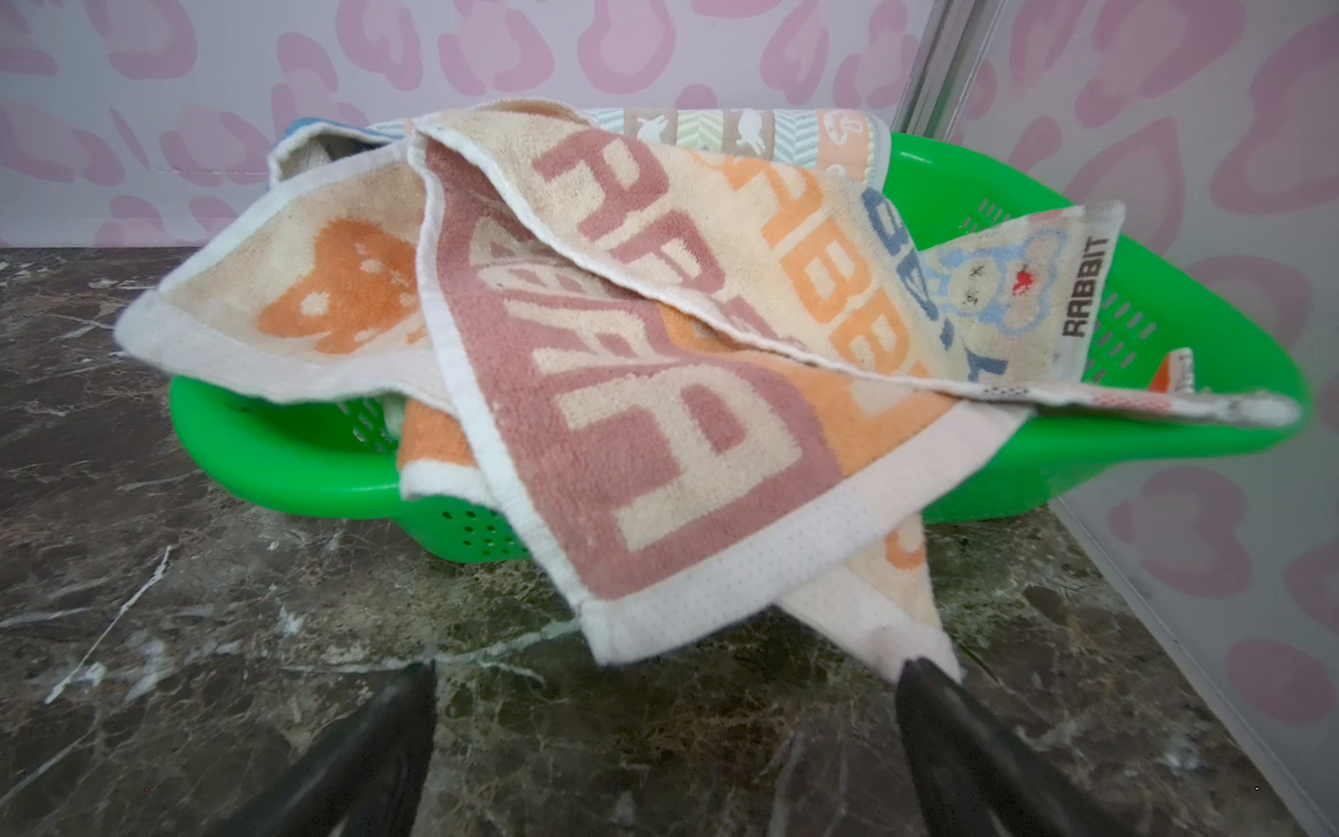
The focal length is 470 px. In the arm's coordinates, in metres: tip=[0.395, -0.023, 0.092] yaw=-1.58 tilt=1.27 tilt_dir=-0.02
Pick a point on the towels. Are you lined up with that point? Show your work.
Towels: pixel (653, 405)
Spot straight below the gripper: (649, 781)
Error right in the picture ≈ -0.002 m
Error up in the picture ≈ 0.042 m
Picture right, in the arm's axes = (cos(yaw), sin(yaw)) = (cos(-1.58), sin(-1.58)) = (-0.009, -1.000)
Picture up, in the arm's axes = (-sin(yaw), cos(yaw)) = (1.000, -0.009)
Move = error right × picture right + error up × picture up = -0.002 × (-0.009, -1.000) + 0.042 × (1.000, -0.009) = (0.042, 0.002) m
New position = tip + move = (0.395, -0.023) + (0.042, 0.002) = (0.437, -0.021) m
Distance to move = √(0.042² + 0.002²) = 0.042 m
Lined up (within 0.02 m)? 0.042 ≥ 0.02, so no
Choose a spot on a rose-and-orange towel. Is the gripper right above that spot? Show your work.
Rose-and-orange towel: pixel (653, 464)
Spot straight below the gripper: (649, 781)
Error right in the picture ≈ -0.002 m
Error up in the picture ≈ 0.030 m
Picture right, in the arm's axes = (cos(yaw), sin(yaw)) = (cos(-1.58), sin(-1.58)) = (-0.009, -1.000)
Picture up, in the arm's axes = (-sin(yaw), cos(yaw)) = (1.000, -0.009)
Move = error right × picture right + error up × picture up = -0.002 × (-0.009, -1.000) + 0.030 × (1.000, -0.009) = (0.030, 0.002) m
New position = tip + move = (0.395, -0.023) + (0.030, 0.002) = (0.425, -0.021) m
Distance to move = √(0.030² + 0.002²) = 0.030 m
Lined up (within 0.02 m)? 0.030 ≥ 0.02, so no
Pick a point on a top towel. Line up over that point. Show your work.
Top towel: pixel (761, 239)
Spot straight below the gripper: (649, 781)
Error right in the picture ≈ 0.043 m
Error up in the picture ≈ 0.159 m
Picture right, in the arm's axes = (cos(yaw), sin(yaw)) = (cos(-1.58), sin(-1.58)) = (-0.009, -1.000)
Picture up, in the arm's axes = (-sin(yaw), cos(yaw)) = (1.000, -0.009)
Move = error right × picture right + error up × picture up = 0.043 × (-0.009, -1.000) + 0.159 × (1.000, -0.009) = (0.159, -0.044) m
New position = tip + move = (0.395, -0.023) + (0.159, -0.044) = (0.554, -0.067) m
Distance to move = √(0.159² + (-0.044)²) = 0.165 m
Already lined up (within 0.02 m)? 0.165 ≥ 0.02, so no
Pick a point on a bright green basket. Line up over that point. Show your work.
Bright green basket: pixel (290, 464)
Spot straight below the gripper: (649, 781)
Error right in the picture ≈ -0.086 m
Error up in the picture ≈ 0.040 m
Picture right, in the arm's axes = (cos(yaw), sin(yaw)) = (cos(-1.58), sin(-1.58)) = (-0.009, -1.000)
Picture up, in the arm's axes = (-sin(yaw), cos(yaw)) = (1.000, -0.009)
Move = error right × picture right + error up × picture up = -0.086 × (-0.009, -1.000) + 0.040 × (1.000, -0.009) = (0.041, 0.086) m
New position = tip + move = (0.395, -0.023) + (0.041, 0.086) = (0.436, 0.063) m
Distance to move = √(0.041² + 0.086²) = 0.095 m
Already lined up (within 0.02 m)? 0.095 ≥ 0.02, so no
